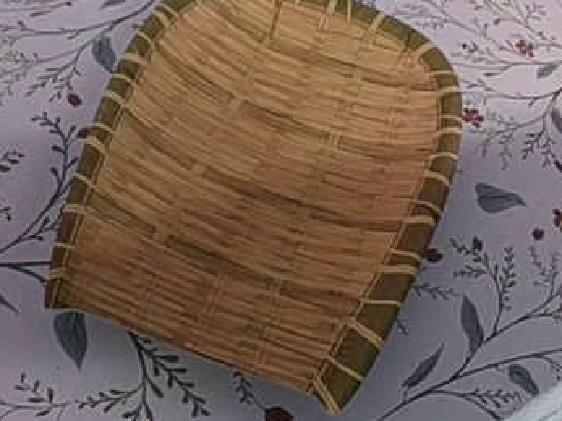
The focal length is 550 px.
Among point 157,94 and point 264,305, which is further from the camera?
point 157,94

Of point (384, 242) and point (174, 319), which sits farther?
point (384, 242)

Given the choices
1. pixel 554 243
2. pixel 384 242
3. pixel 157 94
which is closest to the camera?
pixel 384 242

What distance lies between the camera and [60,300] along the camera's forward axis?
20.5 centimetres

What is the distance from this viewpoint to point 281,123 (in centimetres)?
28.2

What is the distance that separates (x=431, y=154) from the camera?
0.850 ft

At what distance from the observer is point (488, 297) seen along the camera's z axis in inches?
10.40

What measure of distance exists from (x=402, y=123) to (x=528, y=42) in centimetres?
15.6

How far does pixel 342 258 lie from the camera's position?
0.238 m

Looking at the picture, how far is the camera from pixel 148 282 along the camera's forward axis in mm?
217

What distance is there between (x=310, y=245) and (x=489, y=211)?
0.364 ft

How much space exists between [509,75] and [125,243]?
263mm

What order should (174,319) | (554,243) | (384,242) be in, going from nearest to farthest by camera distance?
(174,319) → (384,242) → (554,243)

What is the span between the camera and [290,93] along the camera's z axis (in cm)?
29.0

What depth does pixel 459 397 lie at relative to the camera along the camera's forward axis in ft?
0.786

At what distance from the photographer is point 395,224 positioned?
0.243m

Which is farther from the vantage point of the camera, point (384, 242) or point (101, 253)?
point (384, 242)

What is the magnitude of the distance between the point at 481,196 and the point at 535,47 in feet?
0.475

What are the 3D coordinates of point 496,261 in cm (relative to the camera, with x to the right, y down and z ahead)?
(11.3, 2.6, 27.4)

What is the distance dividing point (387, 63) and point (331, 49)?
1.26 inches

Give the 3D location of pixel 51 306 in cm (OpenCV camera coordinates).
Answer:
(-9.0, 3.7, 20.2)

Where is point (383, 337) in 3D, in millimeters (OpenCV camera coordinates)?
(40, 50, 210)

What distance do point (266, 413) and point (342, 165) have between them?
0.124 metres
